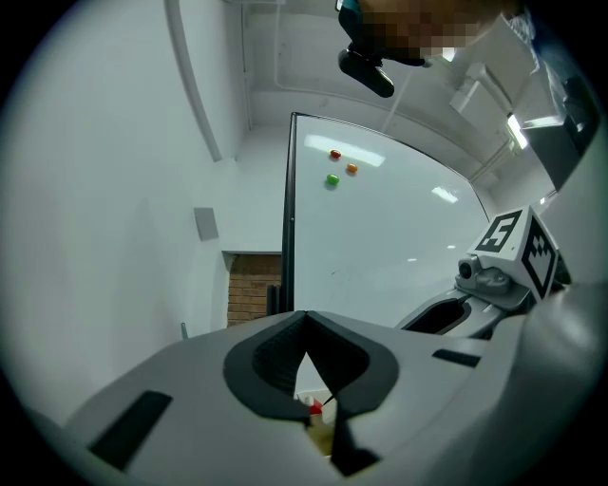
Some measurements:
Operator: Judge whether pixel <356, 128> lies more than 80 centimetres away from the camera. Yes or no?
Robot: No.
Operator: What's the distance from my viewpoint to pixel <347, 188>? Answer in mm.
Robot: 301 millimetres.
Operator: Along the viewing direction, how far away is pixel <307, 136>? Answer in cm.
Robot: 35.7 centimetres.
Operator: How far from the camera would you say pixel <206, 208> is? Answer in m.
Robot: 0.789 metres.
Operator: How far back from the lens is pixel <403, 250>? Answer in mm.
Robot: 269 millimetres.
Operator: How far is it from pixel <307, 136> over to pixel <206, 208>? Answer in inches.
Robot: 30.1 inches.
